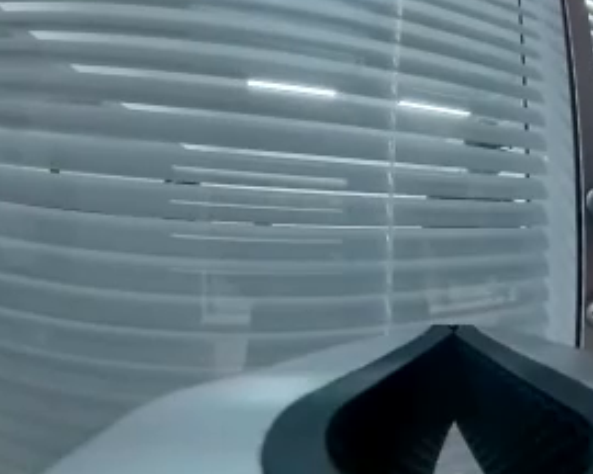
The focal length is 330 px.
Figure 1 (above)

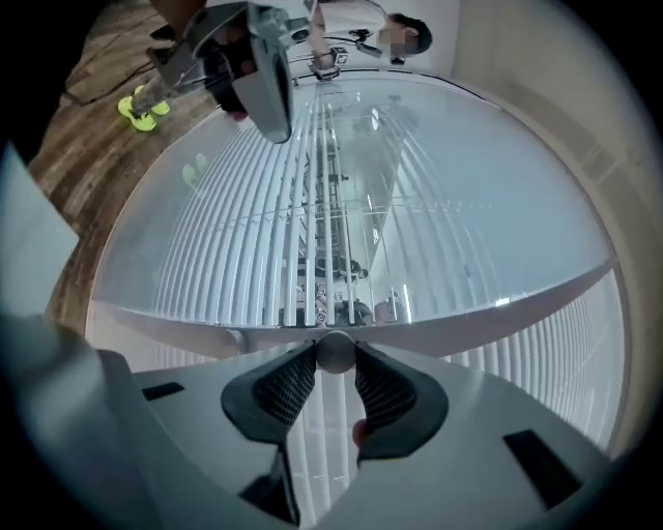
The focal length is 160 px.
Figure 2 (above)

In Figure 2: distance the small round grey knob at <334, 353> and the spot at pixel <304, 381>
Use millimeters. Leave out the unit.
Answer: 32
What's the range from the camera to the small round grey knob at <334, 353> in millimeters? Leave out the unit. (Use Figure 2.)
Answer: 112
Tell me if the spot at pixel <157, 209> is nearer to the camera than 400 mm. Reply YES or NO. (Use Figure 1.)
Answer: YES.
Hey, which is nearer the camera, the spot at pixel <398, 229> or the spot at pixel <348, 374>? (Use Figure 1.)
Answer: spot at pixel <348, 374>
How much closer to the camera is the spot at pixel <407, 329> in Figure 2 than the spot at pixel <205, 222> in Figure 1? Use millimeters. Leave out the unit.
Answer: 96
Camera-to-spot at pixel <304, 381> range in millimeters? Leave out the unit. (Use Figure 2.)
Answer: 89
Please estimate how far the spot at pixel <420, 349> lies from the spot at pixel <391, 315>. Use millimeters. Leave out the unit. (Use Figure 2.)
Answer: 40
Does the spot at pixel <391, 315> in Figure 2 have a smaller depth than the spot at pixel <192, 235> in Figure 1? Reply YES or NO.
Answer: YES.
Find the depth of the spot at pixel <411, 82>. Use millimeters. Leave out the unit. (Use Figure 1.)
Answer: 208
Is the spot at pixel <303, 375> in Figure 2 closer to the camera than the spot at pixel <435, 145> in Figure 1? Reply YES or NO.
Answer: YES.
